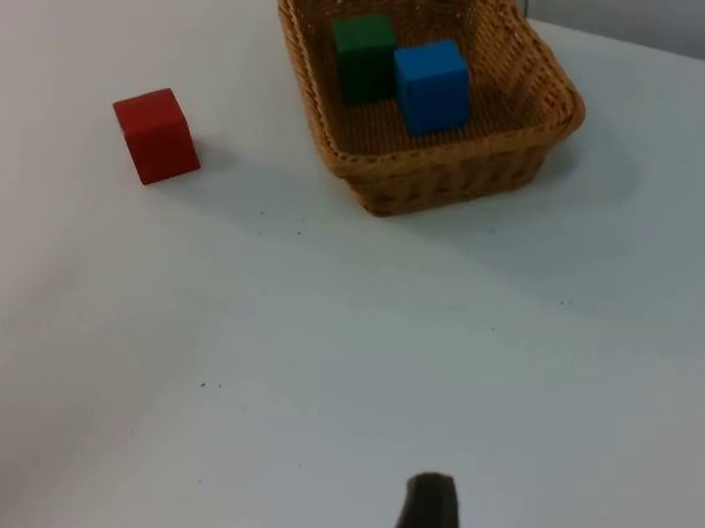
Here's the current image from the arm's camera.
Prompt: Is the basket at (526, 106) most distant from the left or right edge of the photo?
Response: left

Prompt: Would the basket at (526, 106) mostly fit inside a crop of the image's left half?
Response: no

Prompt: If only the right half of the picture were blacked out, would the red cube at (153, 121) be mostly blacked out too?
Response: no

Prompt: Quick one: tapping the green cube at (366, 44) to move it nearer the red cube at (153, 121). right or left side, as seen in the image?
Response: right

